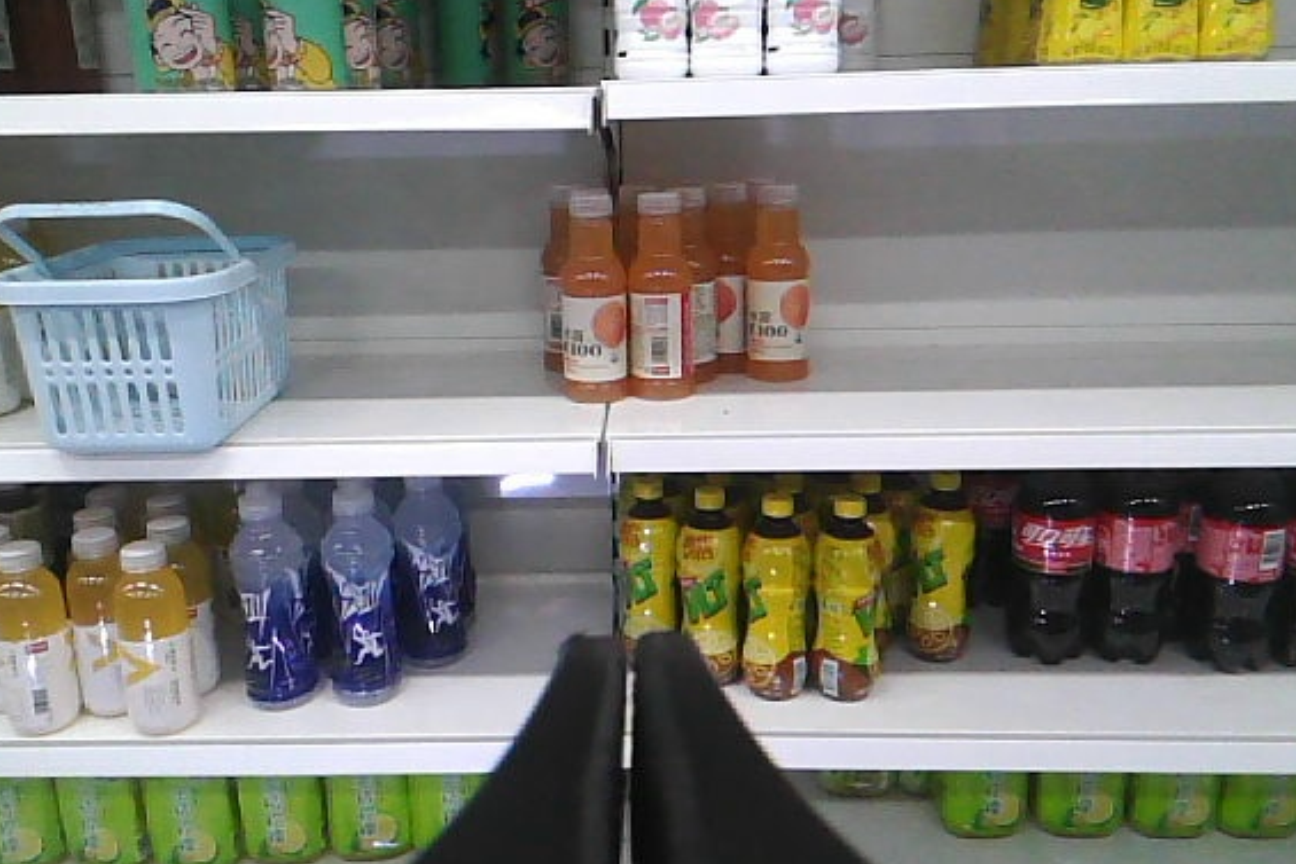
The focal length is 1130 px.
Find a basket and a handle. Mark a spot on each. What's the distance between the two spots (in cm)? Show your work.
Basket: pixel (154, 344), depth ~ 92.9 cm
Handle: pixel (184, 211), depth ~ 91.8 cm
Gap across the image ~ 11.0 cm
Depth gap = 92.9 - 91.8 = 1.1 cm
Distance = sqrt(gap across the image**2 + depth gap**2) = sqrt(11.0**2 + 1.1**2) = 11.1 cm
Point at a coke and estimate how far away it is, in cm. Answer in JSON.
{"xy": [1056, 498], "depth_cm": 113.9}
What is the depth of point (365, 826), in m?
1.28
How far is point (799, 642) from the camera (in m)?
1.11
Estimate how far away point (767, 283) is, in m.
1.13
